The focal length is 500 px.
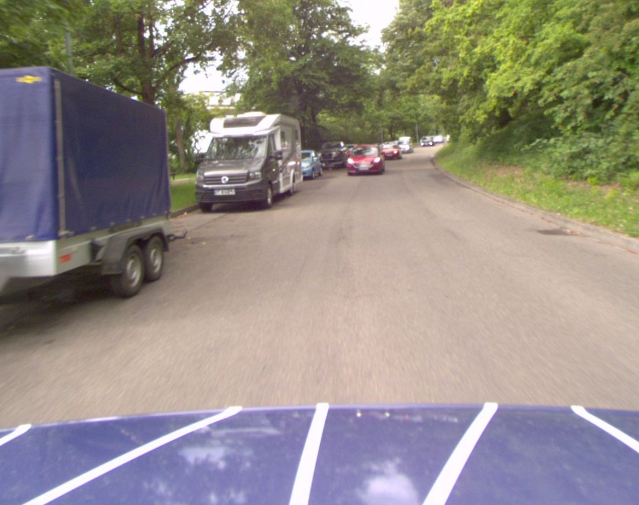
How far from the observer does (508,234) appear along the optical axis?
9203mm

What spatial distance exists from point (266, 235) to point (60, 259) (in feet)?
17.3

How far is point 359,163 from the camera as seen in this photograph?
26430mm

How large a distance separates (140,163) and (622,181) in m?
9.39

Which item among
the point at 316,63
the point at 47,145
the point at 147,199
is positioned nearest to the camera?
the point at 47,145

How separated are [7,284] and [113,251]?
4.12 ft

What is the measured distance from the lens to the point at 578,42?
11267 millimetres

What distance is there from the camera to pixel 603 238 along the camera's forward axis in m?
7.81

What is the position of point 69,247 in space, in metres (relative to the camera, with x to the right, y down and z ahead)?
(-2.38, -0.06, 4.80)

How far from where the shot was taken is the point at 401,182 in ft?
69.4

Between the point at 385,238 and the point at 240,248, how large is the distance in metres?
2.63

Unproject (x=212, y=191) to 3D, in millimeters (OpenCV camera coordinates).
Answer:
(-2896, -1645, 13242)

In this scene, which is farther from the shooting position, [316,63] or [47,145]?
[316,63]

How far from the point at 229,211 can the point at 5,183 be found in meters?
10.4

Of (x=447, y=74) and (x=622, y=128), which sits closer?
(x=622, y=128)

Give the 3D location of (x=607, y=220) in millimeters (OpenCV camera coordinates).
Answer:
(4891, -564, 8504)

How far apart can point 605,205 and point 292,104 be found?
2299 cm

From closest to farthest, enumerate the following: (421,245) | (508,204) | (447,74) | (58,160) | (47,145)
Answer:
(47,145) → (58,160) → (421,245) → (508,204) → (447,74)

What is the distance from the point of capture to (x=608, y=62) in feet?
32.3

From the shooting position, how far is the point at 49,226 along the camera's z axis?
4426 millimetres

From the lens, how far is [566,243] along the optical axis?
8.32 meters

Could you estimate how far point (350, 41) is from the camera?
34.8 meters

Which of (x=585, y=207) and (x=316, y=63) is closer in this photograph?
(x=585, y=207)
